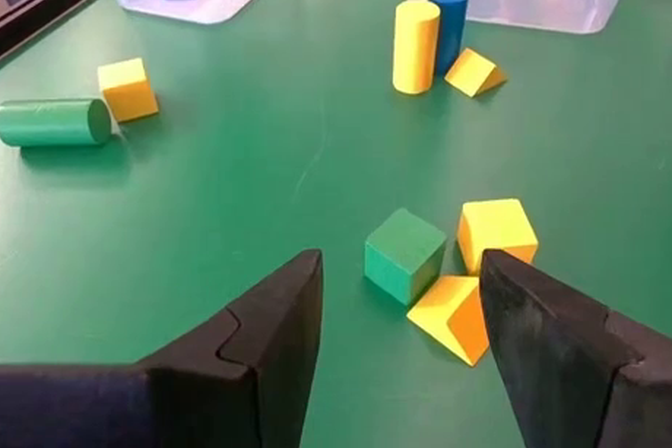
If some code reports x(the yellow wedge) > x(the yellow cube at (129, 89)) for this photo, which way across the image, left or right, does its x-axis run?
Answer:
right
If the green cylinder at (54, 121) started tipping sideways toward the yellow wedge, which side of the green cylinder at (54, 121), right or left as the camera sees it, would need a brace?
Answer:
right
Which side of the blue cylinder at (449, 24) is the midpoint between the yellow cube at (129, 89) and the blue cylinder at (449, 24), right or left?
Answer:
left
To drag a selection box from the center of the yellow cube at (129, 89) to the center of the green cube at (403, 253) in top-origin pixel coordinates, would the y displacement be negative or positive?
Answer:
positive
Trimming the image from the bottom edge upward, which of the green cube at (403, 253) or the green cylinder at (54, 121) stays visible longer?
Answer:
the green cylinder
